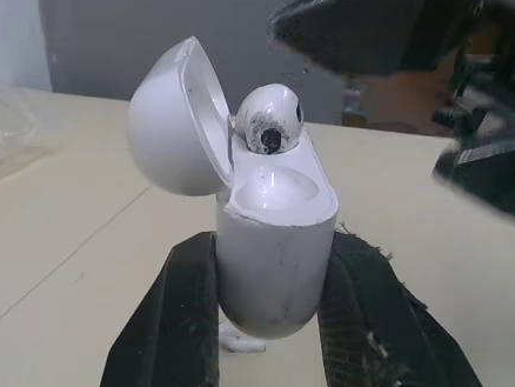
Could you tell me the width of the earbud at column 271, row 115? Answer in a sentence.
My estimate is 1.2 centimetres.
